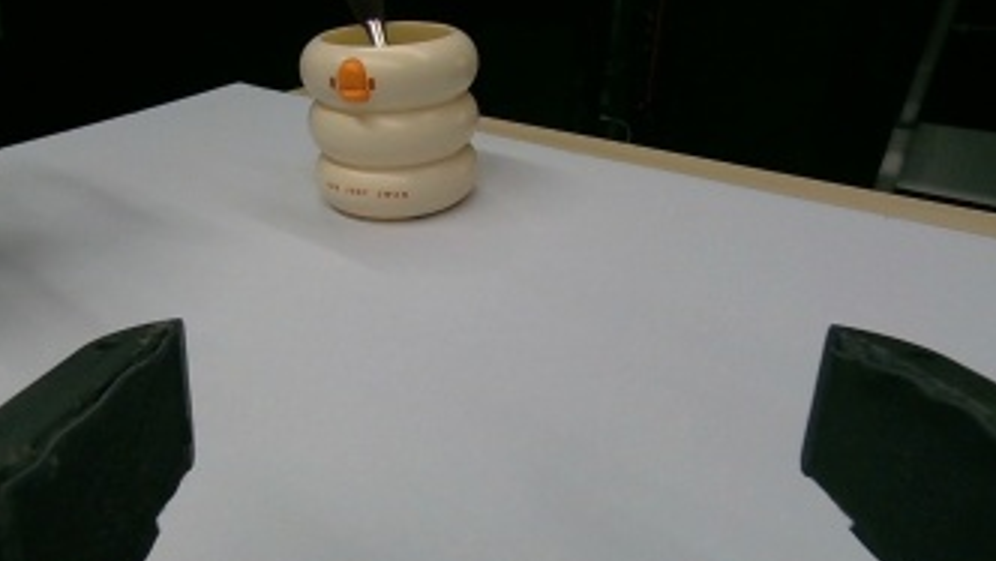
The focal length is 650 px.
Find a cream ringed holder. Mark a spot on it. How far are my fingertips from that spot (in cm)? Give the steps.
Where the fingertips would meet: at (482, 331), depth ≈ 11.2 cm
Cream ringed holder: at (391, 121), depth ≈ 35.5 cm
Forward = object depth − fingertip depth = 35.5 − 11.2 = 24.3 cm
Right of the fingertips ≈ -3.0 cm
Down from the fingertips ≈ -10.0 cm
Straight-line distance = √(forward² + right² + down²) = √(24.3² + (-3.0)² + (-10.0)²) = 26.4 cm
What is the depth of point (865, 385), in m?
0.07
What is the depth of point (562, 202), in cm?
40.2
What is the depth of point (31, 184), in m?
0.48
